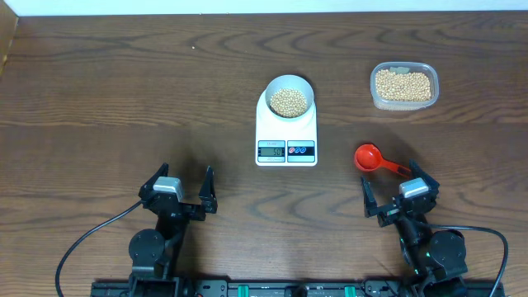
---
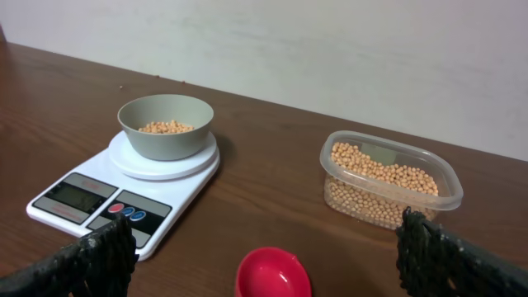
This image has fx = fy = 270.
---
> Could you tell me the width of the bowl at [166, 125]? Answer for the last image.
0.098m.
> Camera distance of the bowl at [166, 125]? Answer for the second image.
0.388m.
